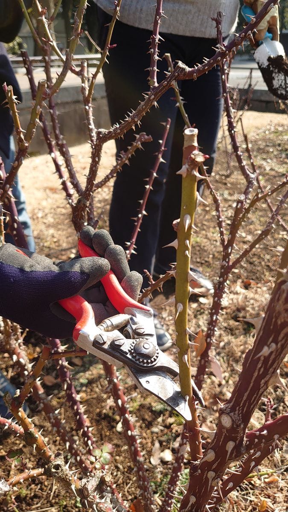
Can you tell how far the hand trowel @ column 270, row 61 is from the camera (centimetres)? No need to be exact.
120
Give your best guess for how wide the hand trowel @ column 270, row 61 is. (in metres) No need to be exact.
0.06
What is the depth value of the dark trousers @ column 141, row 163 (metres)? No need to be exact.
1.47
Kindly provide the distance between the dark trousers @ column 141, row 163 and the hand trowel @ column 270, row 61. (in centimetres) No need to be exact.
43
